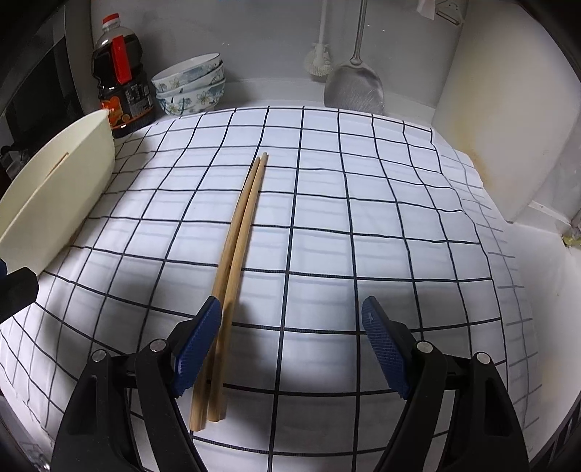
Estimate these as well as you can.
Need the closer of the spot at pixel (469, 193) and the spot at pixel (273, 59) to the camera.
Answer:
The spot at pixel (469, 193)
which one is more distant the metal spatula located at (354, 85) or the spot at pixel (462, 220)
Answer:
The metal spatula located at (354, 85)
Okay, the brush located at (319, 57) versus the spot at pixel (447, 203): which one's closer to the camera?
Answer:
The spot at pixel (447, 203)
